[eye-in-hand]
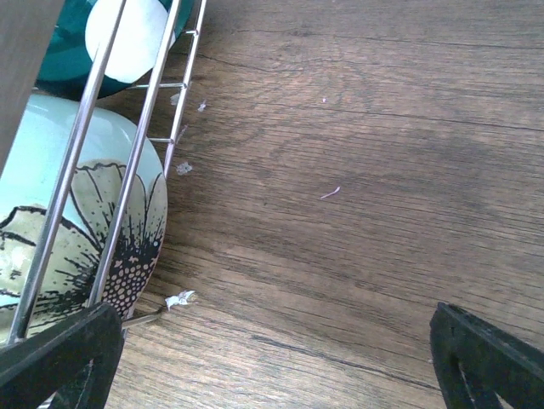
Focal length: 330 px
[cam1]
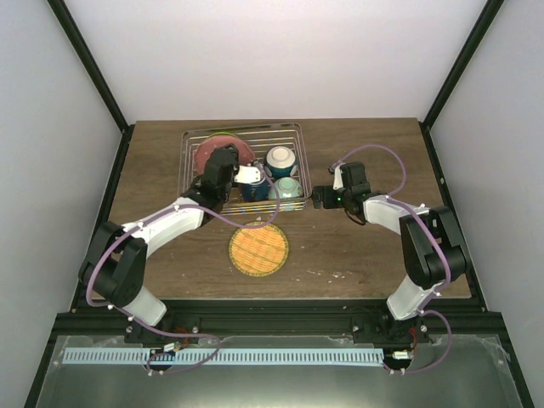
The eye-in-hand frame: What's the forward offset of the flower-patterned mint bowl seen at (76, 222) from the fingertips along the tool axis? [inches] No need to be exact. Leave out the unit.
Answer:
1
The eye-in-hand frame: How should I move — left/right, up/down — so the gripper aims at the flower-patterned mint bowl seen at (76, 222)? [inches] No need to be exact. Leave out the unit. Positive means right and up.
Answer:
(-3, 1)
